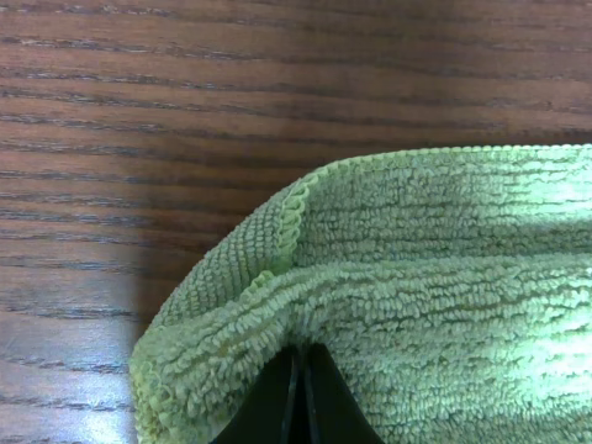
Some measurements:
Q: need distance the cloth at pixel <432, 307> to the spot at <165, 328>
[millimetres]
Not visible? Then just say null.
A: 57 mm
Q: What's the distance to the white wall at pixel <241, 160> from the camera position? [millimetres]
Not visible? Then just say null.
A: null
